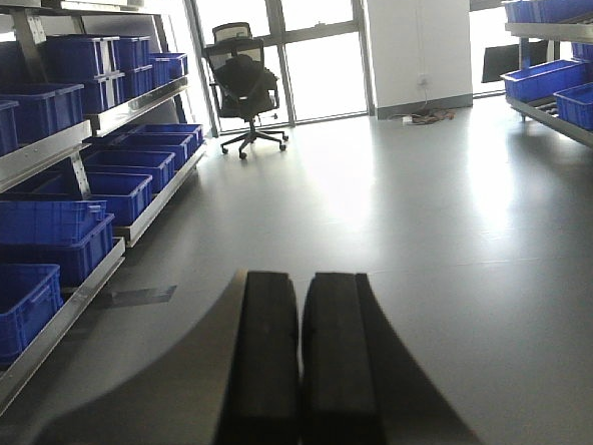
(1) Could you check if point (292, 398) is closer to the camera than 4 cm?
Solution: No.
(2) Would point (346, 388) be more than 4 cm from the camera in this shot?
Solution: Yes.
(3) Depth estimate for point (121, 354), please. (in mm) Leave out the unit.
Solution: 1804
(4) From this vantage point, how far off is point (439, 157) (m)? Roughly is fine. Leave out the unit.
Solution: 3.42
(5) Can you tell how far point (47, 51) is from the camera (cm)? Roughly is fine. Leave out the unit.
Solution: 207
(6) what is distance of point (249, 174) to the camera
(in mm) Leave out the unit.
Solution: 3716
